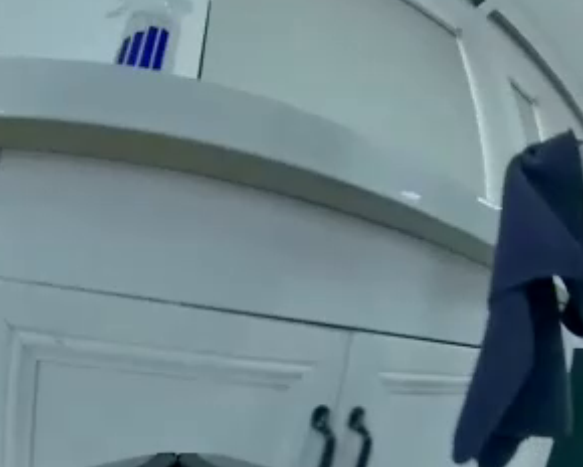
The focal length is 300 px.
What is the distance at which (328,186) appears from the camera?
250 mm

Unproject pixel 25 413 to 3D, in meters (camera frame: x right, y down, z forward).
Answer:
(-0.172, 0.119, 0.125)

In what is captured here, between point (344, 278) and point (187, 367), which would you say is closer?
point (187, 367)

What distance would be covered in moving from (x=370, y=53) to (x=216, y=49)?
30.73 inches

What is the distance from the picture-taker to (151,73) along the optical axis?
0.184m

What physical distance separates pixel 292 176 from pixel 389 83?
4.868ft

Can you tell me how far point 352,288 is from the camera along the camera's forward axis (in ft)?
0.913

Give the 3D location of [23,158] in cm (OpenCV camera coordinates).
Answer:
(-17.9, -6.6, 16.0)

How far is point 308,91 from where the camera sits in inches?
47.73

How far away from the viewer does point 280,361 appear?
0.233 m

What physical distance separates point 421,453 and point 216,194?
1.176 feet

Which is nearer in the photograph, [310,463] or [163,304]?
[163,304]

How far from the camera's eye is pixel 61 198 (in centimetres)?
17.0

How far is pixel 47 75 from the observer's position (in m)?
0.150

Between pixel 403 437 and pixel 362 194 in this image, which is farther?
pixel 403 437

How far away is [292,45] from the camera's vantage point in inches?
48.78

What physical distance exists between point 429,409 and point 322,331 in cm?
18.4
